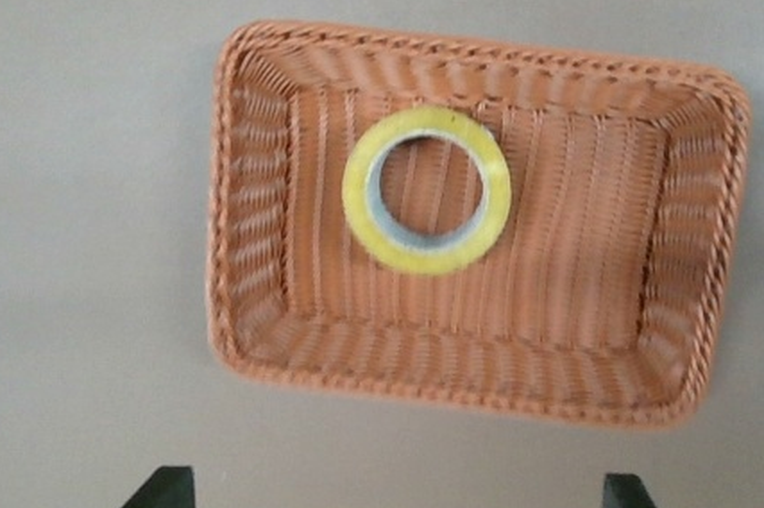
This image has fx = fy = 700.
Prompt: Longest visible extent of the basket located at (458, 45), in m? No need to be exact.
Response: Roughly 0.34 m.

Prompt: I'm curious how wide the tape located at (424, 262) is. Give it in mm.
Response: About 111 mm, judging by the image.

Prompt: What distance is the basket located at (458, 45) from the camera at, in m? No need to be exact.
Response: I'd say 0.43 m.

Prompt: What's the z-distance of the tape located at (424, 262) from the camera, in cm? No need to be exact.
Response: Approximately 47 cm.

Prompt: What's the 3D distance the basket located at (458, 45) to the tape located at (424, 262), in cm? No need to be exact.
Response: Roughly 14 cm.

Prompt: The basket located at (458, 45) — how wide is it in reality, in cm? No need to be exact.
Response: My estimate is 24 cm.

